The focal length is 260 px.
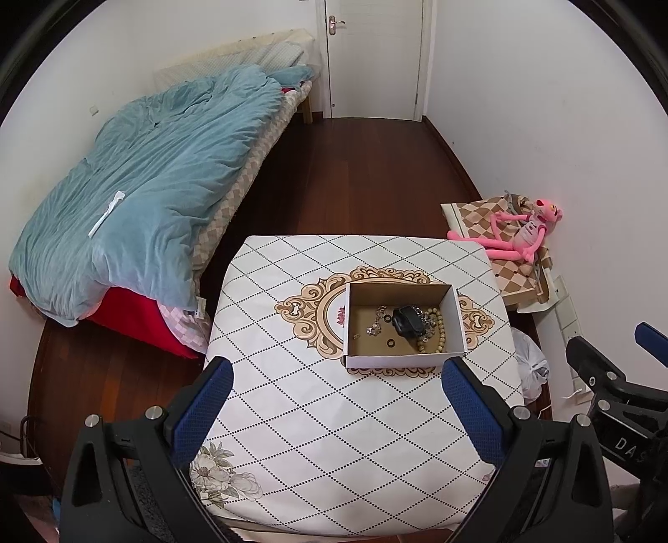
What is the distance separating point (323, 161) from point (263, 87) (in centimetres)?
65.4

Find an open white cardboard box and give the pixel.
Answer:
(355, 326)

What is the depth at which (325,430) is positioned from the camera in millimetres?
339

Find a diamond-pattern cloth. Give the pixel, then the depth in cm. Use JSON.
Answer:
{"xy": [313, 418], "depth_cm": 35.0}

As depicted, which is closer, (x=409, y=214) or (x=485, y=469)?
(x=485, y=469)

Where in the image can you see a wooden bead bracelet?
(436, 332)

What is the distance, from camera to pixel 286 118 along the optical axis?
1.114 meters

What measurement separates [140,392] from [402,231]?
138.2cm

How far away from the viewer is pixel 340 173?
1.459m

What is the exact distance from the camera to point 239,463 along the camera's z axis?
302mm

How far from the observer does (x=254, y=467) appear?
0.300m

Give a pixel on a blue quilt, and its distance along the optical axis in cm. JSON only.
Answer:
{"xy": [159, 176], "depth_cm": 48.6}

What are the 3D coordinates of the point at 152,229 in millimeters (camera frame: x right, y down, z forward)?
(-367, -110, 411)

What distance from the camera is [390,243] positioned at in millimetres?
536

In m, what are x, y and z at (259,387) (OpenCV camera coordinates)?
(-0.122, 0.167, 0.377)

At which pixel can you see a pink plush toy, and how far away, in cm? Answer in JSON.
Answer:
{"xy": [522, 234], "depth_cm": 72.4}

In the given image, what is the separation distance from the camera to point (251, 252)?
21.13 inches

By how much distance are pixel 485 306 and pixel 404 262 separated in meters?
0.189

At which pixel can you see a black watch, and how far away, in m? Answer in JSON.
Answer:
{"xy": [407, 320], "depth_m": 0.381}

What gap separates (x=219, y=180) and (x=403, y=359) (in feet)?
2.017

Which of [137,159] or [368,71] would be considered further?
[368,71]

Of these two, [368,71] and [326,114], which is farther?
[326,114]

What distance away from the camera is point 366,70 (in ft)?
5.268
